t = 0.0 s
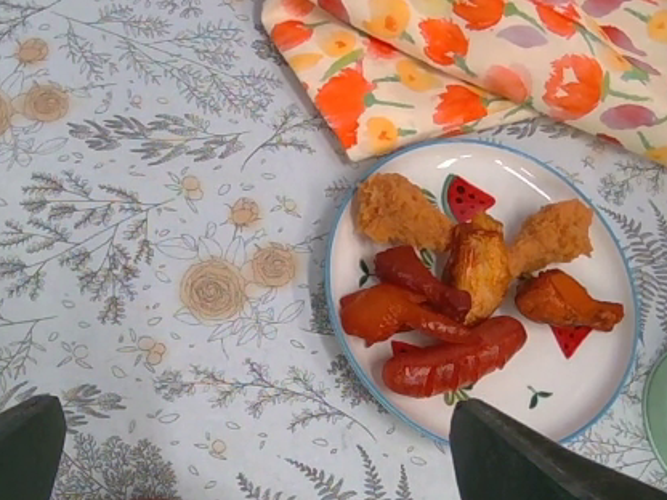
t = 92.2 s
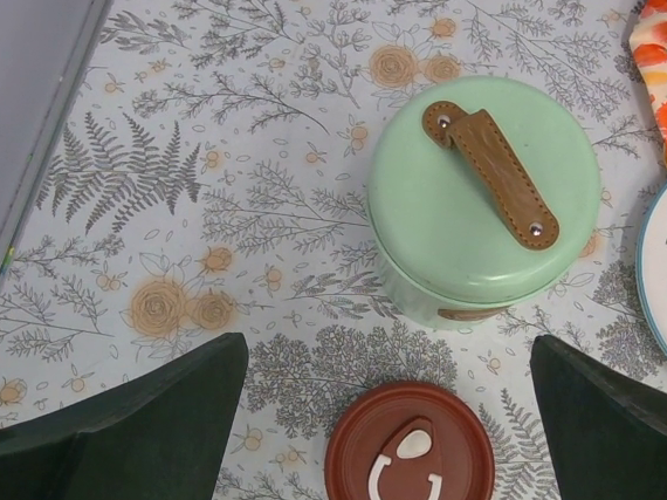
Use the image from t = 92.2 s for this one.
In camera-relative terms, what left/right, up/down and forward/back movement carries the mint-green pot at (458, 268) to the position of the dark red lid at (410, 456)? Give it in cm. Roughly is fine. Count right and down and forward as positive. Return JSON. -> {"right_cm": -2, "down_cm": 12, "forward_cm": 12}
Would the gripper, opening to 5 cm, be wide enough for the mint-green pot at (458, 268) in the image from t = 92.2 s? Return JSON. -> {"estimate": false}
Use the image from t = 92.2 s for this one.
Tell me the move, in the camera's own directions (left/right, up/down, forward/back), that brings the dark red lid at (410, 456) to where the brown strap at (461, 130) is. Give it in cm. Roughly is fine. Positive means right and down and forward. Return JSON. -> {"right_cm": 2, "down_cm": -18, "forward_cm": -12}
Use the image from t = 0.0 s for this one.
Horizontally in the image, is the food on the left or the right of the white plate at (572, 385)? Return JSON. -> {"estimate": "left"}
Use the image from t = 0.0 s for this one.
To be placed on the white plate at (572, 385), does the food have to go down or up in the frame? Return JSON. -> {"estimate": "down"}
